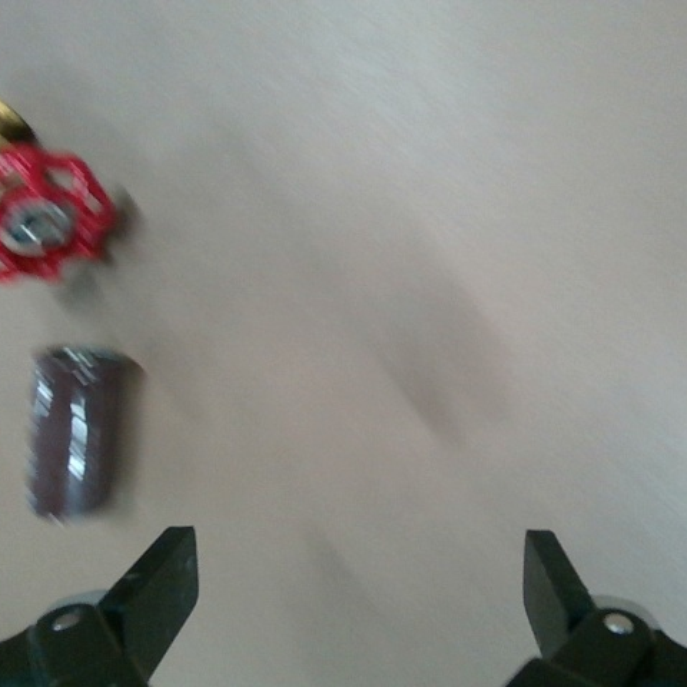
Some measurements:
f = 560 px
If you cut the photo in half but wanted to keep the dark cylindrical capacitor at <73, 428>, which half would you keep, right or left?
left
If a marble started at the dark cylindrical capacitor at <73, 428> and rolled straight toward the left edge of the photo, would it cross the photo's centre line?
no
